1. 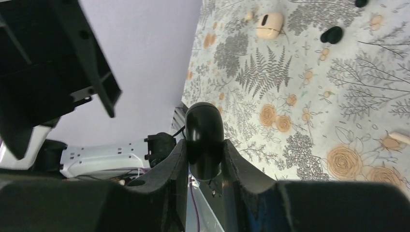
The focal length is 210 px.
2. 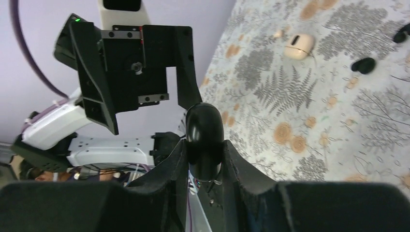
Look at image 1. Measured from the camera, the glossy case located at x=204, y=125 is 12 cm away.
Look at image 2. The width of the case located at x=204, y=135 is 2 cm.
